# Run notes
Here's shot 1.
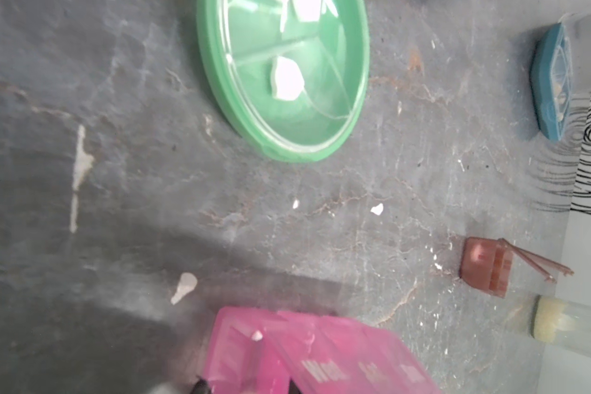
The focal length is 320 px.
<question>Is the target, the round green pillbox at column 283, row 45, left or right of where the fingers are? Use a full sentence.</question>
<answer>The round green pillbox at column 283, row 45 lies to the gripper's right.</answer>
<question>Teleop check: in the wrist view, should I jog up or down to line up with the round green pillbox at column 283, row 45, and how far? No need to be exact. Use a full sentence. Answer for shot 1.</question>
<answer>The up/down move of the end effector in its own frame that lines it up with the round green pillbox at column 283, row 45 is 86 millimeters up.</answer>
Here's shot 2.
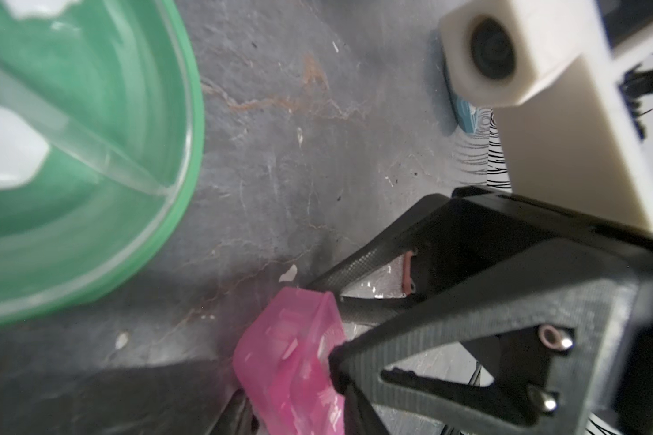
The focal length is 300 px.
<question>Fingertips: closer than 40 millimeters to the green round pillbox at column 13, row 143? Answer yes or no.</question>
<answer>no</answer>
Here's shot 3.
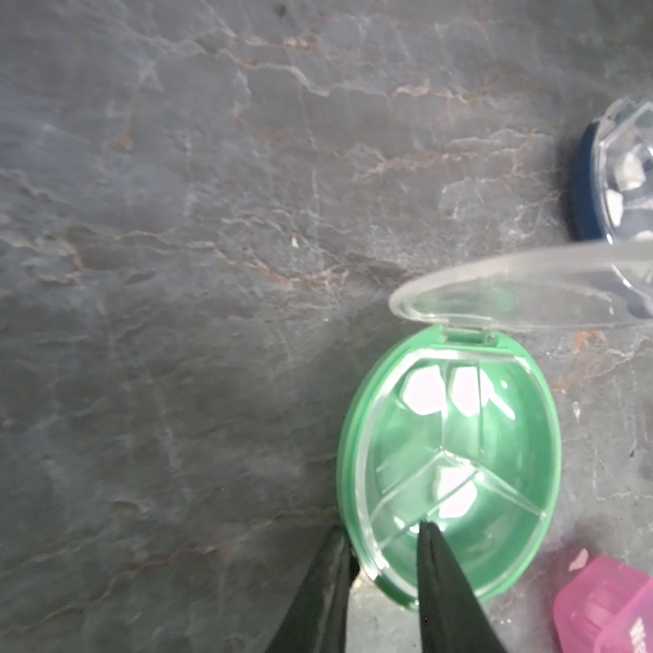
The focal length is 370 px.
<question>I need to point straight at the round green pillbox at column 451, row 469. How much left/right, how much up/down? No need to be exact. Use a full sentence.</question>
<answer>The alignment correction needed for the round green pillbox at column 451, row 469 in the gripper frame is 21 millimeters right and 0 millimeters up.</answer>
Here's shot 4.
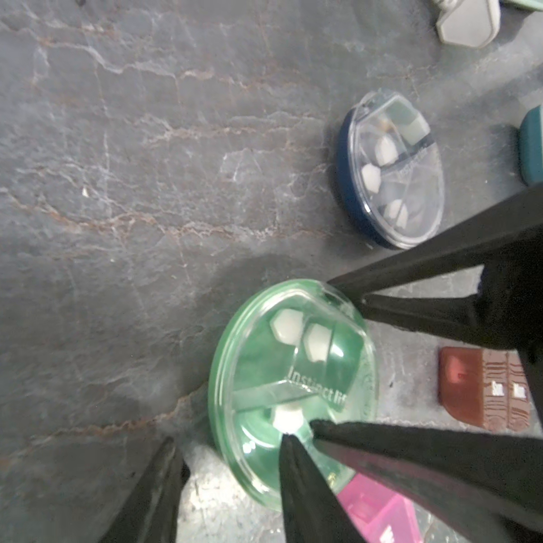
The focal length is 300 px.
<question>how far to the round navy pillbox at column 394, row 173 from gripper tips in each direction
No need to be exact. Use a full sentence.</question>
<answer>The hand-frame displacement from the fingertips to the round navy pillbox at column 394, row 173 is 85 millimeters right, 61 millimeters up and 98 millimeters forward.</answer>
